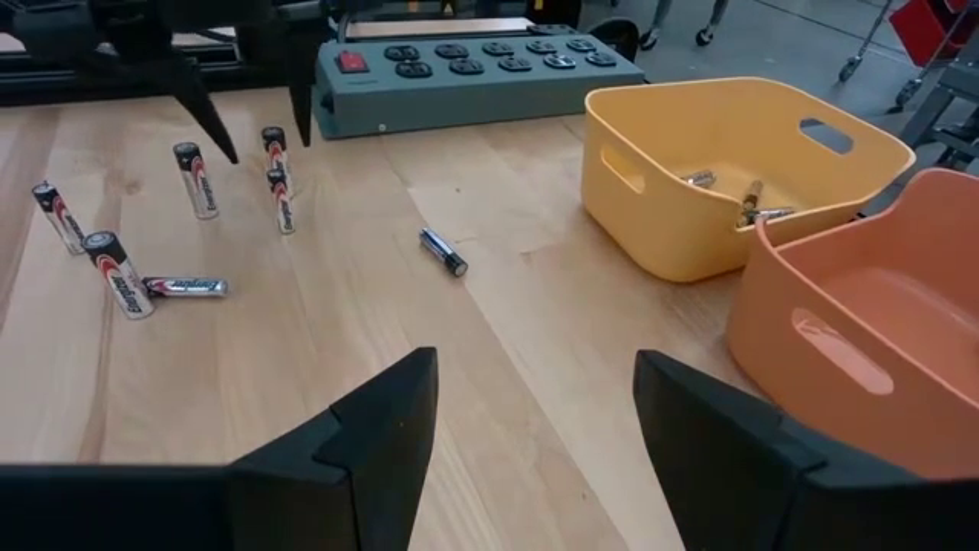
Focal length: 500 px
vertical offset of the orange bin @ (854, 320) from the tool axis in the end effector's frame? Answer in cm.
down by 2.9 centimeters
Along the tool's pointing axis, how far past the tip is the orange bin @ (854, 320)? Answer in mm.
82 millimeters
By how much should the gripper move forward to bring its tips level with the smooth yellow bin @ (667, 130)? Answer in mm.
316 millimeters
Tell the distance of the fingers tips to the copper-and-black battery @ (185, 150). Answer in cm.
28.1 centimeters
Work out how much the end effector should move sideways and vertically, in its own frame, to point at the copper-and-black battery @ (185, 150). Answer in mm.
left by 193 millimeters, then up by 24 millimeters
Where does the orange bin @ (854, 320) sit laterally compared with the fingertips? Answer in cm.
right by 13.4 centimeters
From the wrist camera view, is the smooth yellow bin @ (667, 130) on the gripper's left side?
no
